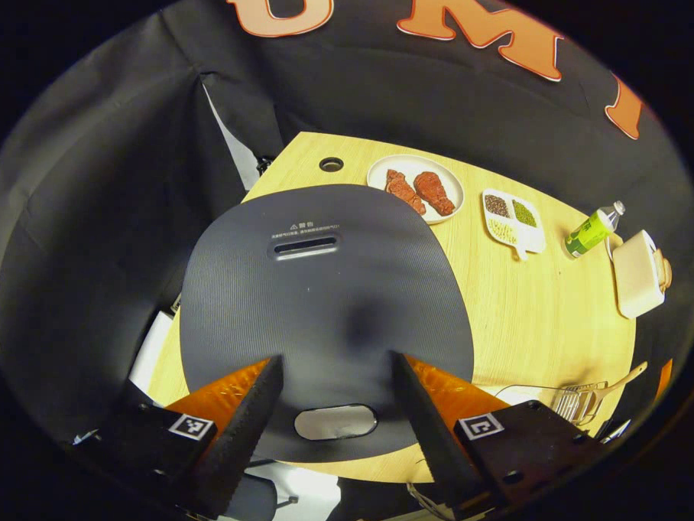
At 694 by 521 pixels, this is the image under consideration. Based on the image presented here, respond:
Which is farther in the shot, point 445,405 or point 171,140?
point 171,140

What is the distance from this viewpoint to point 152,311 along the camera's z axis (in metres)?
0.699

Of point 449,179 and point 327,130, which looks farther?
point 327,130

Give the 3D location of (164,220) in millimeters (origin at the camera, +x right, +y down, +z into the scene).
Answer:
(-632, -161, 670)

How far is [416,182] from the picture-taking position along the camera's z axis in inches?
18.49

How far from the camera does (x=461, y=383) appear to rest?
106 millimetres

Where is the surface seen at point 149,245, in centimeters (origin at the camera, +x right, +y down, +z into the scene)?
(-66.1, -6.2, 62.5)

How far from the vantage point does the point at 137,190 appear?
1.633ft

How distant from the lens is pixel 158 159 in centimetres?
53.0

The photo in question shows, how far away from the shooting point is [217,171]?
87.3 centimetres

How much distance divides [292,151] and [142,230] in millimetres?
554

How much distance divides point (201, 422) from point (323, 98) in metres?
0.759

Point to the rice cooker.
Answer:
(326, 307)

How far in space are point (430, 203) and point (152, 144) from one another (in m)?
0.783

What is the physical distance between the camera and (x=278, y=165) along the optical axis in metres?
0.515

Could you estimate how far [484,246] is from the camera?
0.401 m

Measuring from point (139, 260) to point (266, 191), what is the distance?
21.72 inches

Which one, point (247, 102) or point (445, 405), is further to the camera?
point (247, 102)
